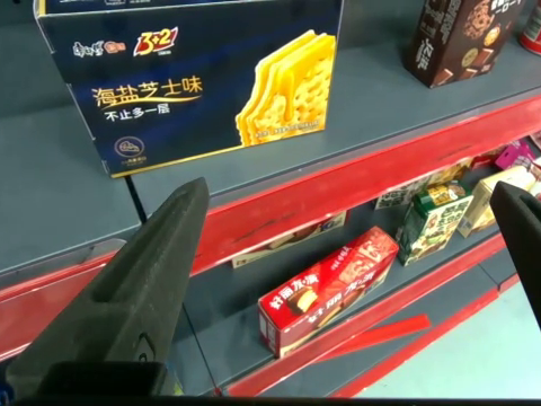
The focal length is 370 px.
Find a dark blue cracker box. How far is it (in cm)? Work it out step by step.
Pixel: (196, 74)
Endpoints: (69, 88), (329, 88)
Size in the image = 329 − 69 = 260 px
Physical size ≈ 15.7 cm
Depth = focal length × physical size / size in the image = 370 × 15.7 / 260 = 22.3 cm
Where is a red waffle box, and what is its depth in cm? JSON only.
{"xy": [299, 308], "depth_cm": 52.0}
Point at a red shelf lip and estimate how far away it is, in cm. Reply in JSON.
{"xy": [14, 311], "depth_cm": 19.8}
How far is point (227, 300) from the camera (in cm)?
62.7
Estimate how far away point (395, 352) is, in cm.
87.0
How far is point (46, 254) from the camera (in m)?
0.206
